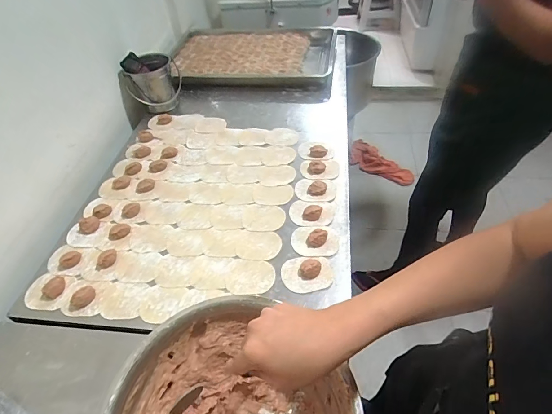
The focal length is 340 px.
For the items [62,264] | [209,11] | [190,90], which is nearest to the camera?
[62,264]

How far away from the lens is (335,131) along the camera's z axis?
891 millimetres

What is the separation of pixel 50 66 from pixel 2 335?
23.98 inches

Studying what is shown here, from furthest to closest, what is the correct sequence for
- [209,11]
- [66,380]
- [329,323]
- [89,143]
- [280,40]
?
1. [209,11]
2. [280,40]
3. [89,143]
4. [66,380]
5. [329,323]

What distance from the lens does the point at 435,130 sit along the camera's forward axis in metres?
1.017

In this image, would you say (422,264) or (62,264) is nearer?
(422,264)

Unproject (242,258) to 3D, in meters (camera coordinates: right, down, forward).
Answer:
(-0.064, 0.099, 0.650)

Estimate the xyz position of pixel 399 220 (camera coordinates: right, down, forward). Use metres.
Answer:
(0.625, 0.067, 1.719)

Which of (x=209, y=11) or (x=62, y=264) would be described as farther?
(x=209, y=11)

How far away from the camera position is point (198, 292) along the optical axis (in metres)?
0.605

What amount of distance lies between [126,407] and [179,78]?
3.067ft

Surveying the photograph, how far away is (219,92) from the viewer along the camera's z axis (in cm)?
109.5

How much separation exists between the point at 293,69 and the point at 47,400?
41.11 inches

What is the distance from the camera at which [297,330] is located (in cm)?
30.9

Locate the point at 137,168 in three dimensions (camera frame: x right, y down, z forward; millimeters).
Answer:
(-345, -97, 847)

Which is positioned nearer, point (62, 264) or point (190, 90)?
point (62, 264)

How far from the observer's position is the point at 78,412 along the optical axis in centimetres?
50.6

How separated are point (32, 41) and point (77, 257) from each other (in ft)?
1.694

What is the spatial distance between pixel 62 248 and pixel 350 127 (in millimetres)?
1630

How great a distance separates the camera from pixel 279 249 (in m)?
0.653

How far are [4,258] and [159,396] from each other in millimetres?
464

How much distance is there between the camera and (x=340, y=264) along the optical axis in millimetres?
624

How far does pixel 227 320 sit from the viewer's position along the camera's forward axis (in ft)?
1.555
